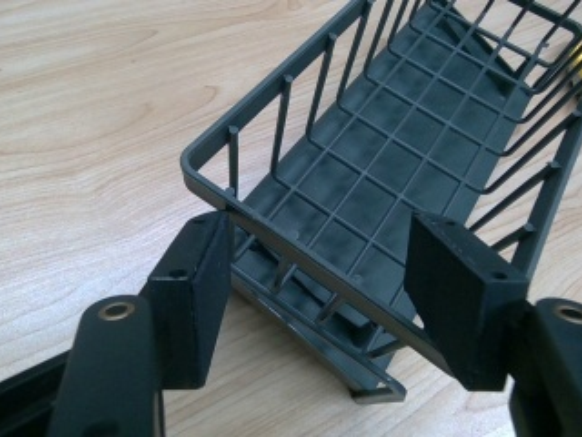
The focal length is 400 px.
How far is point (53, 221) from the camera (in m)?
0.20
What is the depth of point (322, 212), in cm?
16.9
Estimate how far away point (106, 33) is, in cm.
26.3
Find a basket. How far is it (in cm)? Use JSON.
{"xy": [384, 157], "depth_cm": 18.8}
